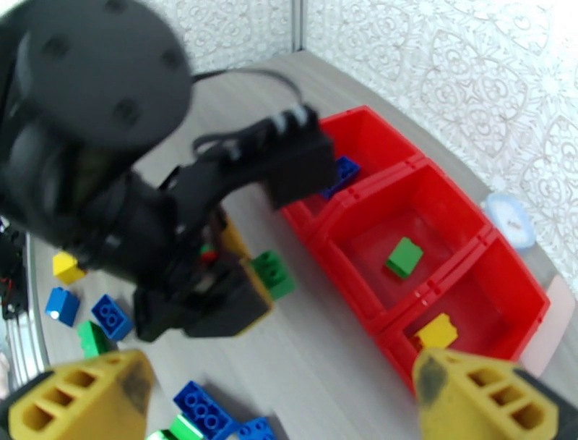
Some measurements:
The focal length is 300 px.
| the blue brick @ [113, 320] forward separation from the jaw tips along the tool axis | 14.7 centimeters. |
| hand-frame displacement to the red tray @ [364, 138] | Right 10.9 centimeters / up 0.1 centimeters / forward 36.5 centimeters. |
| claw tip to the yellow brick @ [65, 265] distance | 35.9 centimeters. |
| the blue brick @ [113, 320] side relative to gripper (left/right) | Left. |
